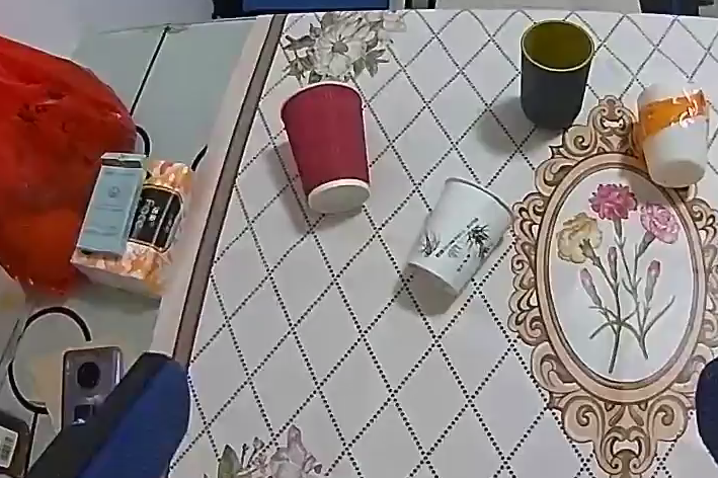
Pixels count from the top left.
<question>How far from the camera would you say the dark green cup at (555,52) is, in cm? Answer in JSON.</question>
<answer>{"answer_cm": 62.8}</answer>
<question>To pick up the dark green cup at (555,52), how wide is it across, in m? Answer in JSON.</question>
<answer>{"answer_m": 0.067}</answer>
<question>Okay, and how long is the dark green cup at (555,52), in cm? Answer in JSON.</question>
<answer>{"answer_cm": 11.7}</answer>
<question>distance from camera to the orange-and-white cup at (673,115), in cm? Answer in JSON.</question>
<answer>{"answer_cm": 59.1}</answer>
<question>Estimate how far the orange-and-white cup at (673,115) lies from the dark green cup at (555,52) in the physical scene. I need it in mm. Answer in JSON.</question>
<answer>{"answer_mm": 139}</answer>
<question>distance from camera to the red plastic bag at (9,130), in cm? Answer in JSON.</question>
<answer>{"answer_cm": 52.5}</answer>
